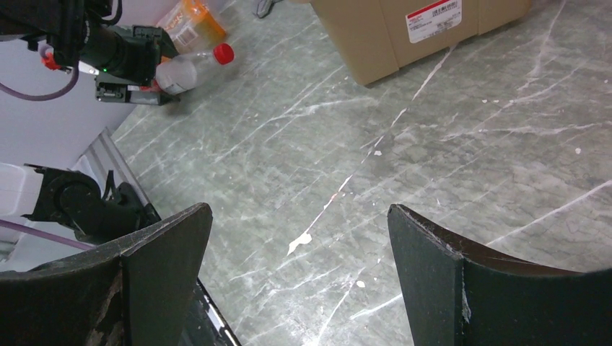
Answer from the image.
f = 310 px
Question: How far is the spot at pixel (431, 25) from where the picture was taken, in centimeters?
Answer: 32.7 centimeters or so.

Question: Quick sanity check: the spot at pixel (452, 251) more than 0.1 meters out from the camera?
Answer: no

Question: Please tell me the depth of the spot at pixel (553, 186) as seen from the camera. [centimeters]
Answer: Around 26.7 centimeters.

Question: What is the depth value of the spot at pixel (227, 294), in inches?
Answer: I'd say 14.3 inches.

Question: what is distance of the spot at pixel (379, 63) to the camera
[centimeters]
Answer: Around 36.1 centimeters.

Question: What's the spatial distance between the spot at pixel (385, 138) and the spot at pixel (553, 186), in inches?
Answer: It comes to 6.4 inches.

